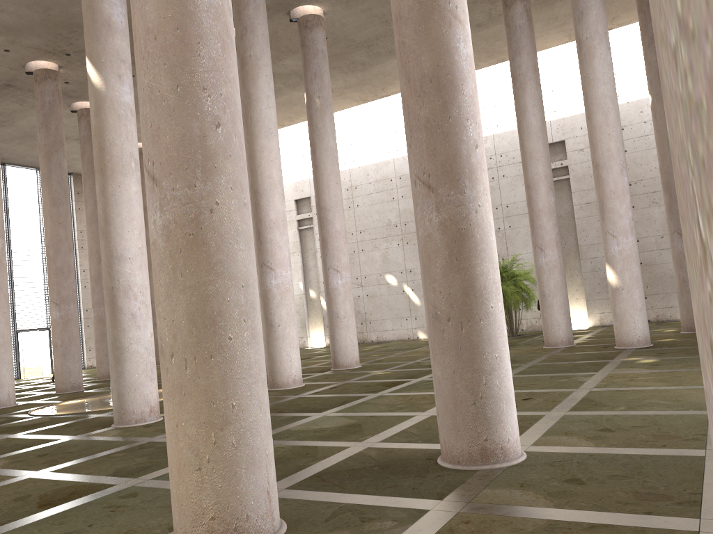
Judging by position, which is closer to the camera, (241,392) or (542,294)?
(241,392)

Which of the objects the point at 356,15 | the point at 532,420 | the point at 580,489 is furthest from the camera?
the point at 356,15

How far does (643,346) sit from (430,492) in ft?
37.7

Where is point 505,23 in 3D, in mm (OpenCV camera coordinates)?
(4355, -7116, 18005)

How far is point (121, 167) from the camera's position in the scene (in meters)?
11.2

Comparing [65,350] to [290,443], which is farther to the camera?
[65,350]

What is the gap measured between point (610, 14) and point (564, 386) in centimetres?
1554

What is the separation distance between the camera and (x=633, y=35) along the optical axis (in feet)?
75.7

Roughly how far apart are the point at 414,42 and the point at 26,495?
633 centimetres

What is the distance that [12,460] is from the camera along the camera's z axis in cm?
879

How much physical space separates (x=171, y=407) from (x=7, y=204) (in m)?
30.1

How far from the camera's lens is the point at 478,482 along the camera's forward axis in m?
5.45

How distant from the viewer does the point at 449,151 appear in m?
6.08

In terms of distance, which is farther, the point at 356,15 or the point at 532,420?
the point at 356,15

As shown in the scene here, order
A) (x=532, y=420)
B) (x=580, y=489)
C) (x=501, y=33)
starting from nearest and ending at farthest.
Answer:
1. (x=580, y=489)
2. (x=532, y=420)
3. (x=501, y=33)

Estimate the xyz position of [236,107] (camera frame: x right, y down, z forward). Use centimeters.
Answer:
(-95, -126, 487)

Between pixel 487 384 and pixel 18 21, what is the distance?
17292mm

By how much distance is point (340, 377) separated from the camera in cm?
1516

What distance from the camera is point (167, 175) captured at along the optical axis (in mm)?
4567

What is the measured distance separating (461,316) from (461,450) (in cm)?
130

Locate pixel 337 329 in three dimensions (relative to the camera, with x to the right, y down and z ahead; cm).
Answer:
(-54, 175, 1733)

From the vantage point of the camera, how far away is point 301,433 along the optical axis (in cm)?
855

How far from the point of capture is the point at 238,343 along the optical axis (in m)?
4.56
